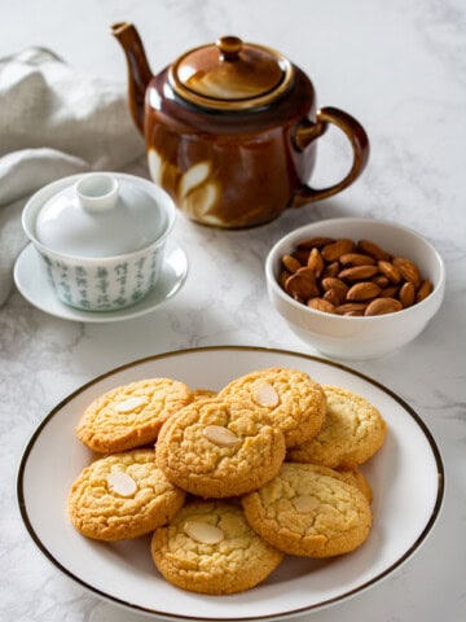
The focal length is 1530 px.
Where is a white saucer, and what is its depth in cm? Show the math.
Position in the image: (53, 306)
Endpoints: (18, 289), (181, 284)
Size in pixels = √((181 − 18)² + (289 − 284)²) = 163 px
Real size ≈ 10.5 cm
Depth = focal length × real size / size in pixels = 1530 × 10.5 / 163 = 98.6 cm
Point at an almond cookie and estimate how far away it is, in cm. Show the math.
Position in the image: (219, 449)
Endpoints: (155, 449), (284, 447)
Size in pixels = √((284 − 155)² + (449 − 447)²) = 129 px
Real size ≈ 6.7 cm
Depth = focal length × real size / size in pixels = 1530 × 6.7 / 129 = 79.5 cm
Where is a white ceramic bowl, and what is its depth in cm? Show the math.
Position in the image: (363, 327)
Endpoints: (273, 305), (444, 280)
Size in pixels = √((444 − 273)² + (305 − 280)²) = 173 px
Real size ≈ 10.3 cm
Depth = focal length × real size / size in pixels = 1530 × 10.3 / 173 = 91.1 cm
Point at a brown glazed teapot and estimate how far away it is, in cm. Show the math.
Position in the image: (233, 131)
Endpoints: (111, 30), (347, 185)
Size in pixels = √((347 − 111)² + (185 − 30)²) = 282 px
Real size ≈ 18.3 cm
Depth = focal length × real size / size in pixels = 1530 × 18.3 / 282 = 99.3 cm
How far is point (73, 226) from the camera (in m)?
0.941
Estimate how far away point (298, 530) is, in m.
0.776
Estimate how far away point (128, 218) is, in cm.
94.6
